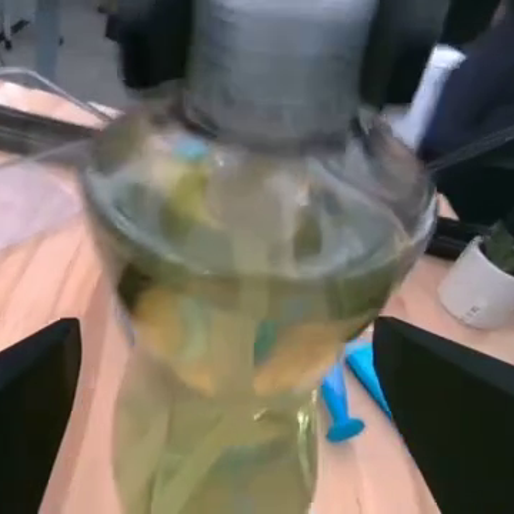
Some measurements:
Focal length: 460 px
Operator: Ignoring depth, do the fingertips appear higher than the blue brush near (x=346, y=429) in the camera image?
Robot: yes
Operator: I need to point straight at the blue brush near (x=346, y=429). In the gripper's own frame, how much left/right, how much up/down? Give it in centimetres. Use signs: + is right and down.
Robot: [10.7, 18.1]
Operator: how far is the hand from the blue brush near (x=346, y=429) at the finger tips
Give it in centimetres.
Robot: 28.0
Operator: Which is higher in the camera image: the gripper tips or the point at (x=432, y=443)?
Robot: the gripper tips
